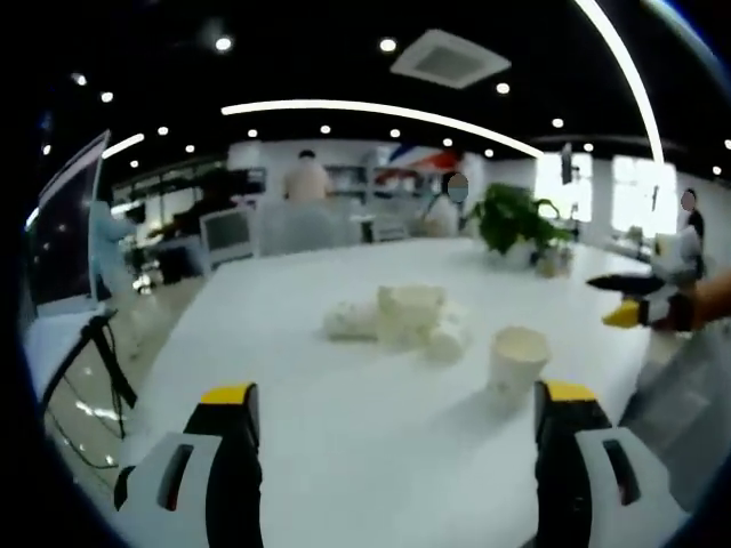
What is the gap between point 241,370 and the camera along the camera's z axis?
30.3cm

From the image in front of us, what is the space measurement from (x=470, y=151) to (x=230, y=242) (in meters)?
6.392

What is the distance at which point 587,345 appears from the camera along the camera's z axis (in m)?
0.333

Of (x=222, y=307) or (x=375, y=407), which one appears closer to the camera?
(x=375, y=407)

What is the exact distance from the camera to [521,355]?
233mm

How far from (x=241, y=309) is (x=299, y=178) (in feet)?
6.738

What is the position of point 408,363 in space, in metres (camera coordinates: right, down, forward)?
(0.027, 0.120, 0.342)

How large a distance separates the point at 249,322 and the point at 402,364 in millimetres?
333

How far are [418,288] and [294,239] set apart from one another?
0.864 metres

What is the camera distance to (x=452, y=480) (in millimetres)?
162

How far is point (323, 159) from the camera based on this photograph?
460.9 centimetres

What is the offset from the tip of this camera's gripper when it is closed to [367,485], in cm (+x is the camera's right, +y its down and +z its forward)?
(-1.8, 13.3, 3.6)

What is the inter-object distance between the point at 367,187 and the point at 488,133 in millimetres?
2897

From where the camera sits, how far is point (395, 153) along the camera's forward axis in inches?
203.95

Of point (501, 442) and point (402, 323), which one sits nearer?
point (501, 442)

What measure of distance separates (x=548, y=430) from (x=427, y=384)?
25.0 centimetres

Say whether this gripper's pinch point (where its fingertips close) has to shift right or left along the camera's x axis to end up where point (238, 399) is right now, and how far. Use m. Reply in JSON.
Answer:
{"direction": "left", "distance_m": 0.062}

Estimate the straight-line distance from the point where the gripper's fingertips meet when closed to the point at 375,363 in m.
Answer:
0.230

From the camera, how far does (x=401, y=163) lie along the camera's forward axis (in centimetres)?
529.4

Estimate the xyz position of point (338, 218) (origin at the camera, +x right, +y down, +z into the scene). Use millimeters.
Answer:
(-250, -306, 1145)

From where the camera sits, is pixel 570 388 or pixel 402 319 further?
pixel 402 319

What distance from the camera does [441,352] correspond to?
1.102 feet

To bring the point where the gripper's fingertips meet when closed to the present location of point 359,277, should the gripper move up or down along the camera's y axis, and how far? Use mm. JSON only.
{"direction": "up", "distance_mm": 60}

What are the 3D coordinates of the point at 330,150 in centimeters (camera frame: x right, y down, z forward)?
(-127.7, -283.1, 460.4)

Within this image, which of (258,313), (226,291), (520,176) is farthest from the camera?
(520,176)

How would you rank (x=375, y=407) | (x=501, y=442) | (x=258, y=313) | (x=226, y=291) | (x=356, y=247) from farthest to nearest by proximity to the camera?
1. (x=356, y=247)
2. (x=226, y=291)
3. (x=258, y=313)
4. (x=375, y=407)
5. (x=501, y=442)

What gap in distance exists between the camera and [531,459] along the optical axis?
0.165 meters
